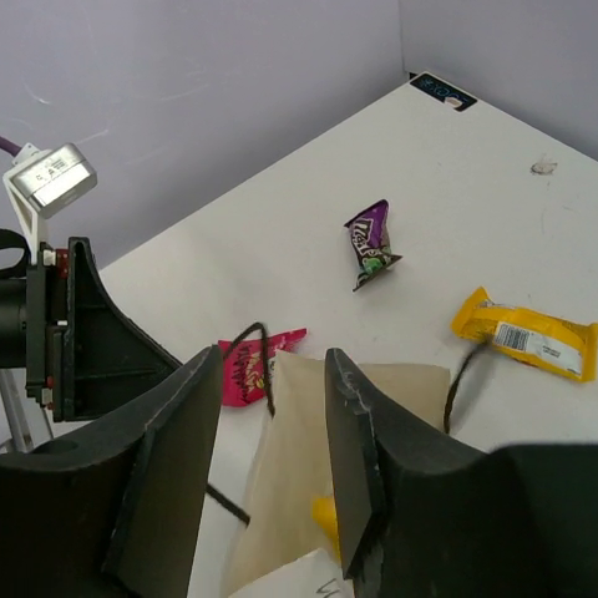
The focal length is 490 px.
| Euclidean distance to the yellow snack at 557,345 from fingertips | 383 mm |
